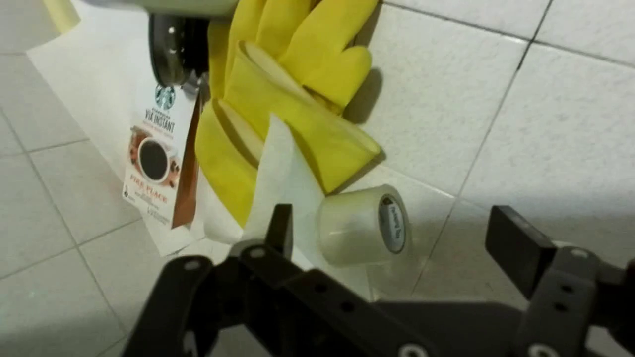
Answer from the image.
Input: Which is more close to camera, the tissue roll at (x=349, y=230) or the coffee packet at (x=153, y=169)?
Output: tissue roll
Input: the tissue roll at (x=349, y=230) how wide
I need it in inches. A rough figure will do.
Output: 3
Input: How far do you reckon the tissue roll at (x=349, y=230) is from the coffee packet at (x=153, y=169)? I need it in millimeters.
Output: 250
